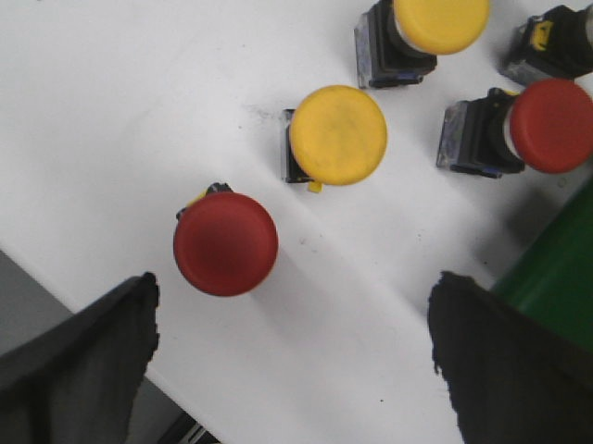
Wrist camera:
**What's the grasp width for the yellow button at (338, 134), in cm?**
3.7

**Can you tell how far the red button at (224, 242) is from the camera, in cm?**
16.6

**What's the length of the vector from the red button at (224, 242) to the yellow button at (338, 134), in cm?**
5.9

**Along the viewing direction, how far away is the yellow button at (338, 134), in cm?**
17.2

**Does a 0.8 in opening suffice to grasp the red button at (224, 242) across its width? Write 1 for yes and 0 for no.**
0

